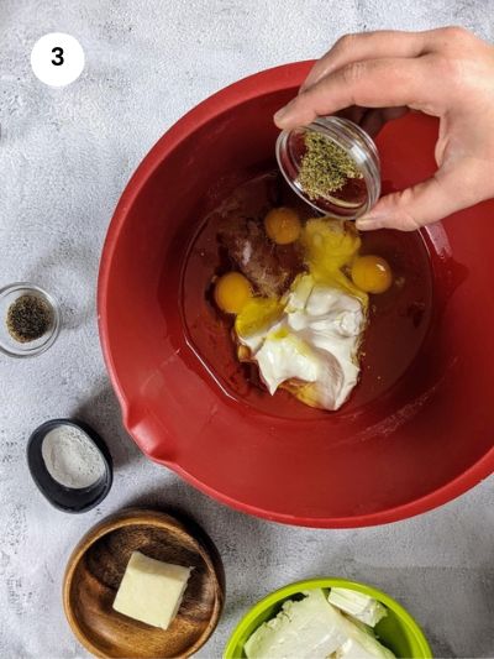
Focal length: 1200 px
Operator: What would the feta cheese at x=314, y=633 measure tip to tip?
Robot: 10.5 cm
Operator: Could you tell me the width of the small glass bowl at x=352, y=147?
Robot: 6.1 cm
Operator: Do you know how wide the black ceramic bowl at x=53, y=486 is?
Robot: 7.2 cm
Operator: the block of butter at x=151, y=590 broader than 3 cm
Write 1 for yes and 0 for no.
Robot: 1
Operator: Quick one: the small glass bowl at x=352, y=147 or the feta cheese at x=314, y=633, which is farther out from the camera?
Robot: the feta cheese
